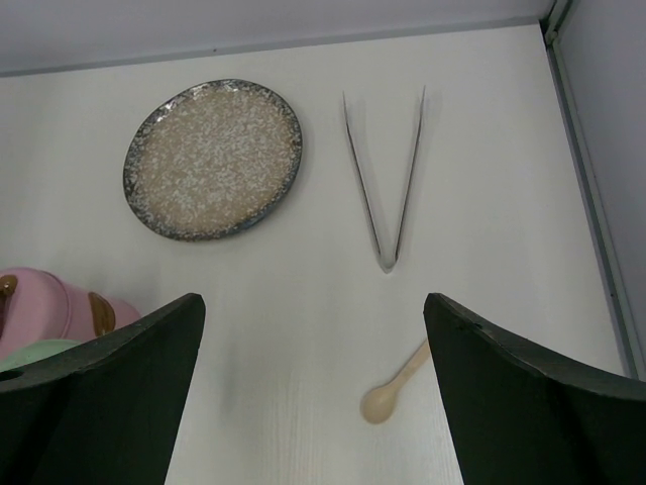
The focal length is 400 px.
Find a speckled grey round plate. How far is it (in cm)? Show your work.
Location: (214, 157)
Edges: (128, 203), (296, 119)
Size in pixels = sqrt((296 - 128)**2 + (203 - 119)**2) = 188 px
True size ~ 27.4 cm
Distance = focal length * true size / size in pixels = 400 * 27.4 / 188 = 58.3 cm
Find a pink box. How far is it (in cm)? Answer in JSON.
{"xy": [45, 307], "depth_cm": 37.0}
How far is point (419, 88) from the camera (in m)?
0.596
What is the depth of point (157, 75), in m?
0.677
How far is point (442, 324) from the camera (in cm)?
13.0
